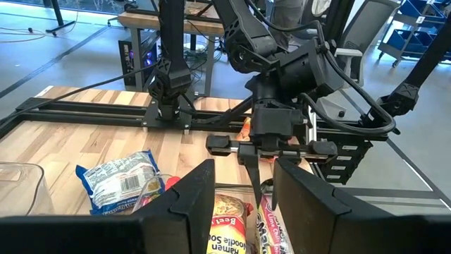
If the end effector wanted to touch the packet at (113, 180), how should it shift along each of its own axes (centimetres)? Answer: 21.0 cm to the left, 16.7 cm down, 24.8 cm forward.
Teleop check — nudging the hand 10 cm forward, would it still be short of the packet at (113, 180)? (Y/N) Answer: Y.
